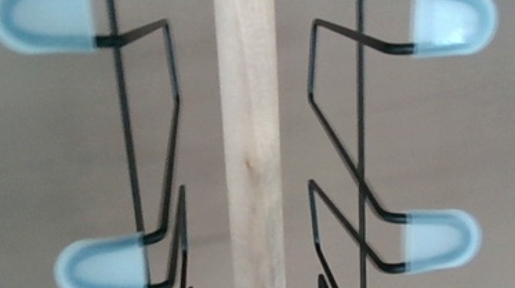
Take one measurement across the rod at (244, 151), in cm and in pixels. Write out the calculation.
Real size ~ 1.3 cm
Edge pixels: (224, 153), (279, 150)
Size in the image = sqrt((279 - 224)**2 + (153 - 150)**2) = 55 px
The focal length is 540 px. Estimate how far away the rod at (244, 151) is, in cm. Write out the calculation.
Distance from the camera = focal length * real size / size in the image = 540 * 1.3 / 55 = 12.8 cm
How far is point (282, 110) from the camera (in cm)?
47.0
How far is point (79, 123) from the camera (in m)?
0.460
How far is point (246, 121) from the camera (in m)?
0.122
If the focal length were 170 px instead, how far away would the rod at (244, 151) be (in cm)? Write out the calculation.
Distance from the camera = focal length * real size / size in the image = 170 * 1.3 / 55 = 4.0 cm
